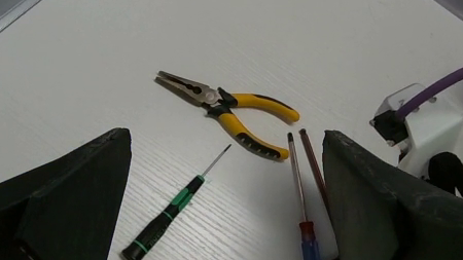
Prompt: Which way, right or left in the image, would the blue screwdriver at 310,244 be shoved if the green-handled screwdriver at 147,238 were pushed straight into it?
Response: Right

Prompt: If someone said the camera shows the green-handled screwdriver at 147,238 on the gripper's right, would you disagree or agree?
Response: Disagree

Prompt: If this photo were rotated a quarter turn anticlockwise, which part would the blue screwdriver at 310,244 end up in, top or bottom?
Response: Top

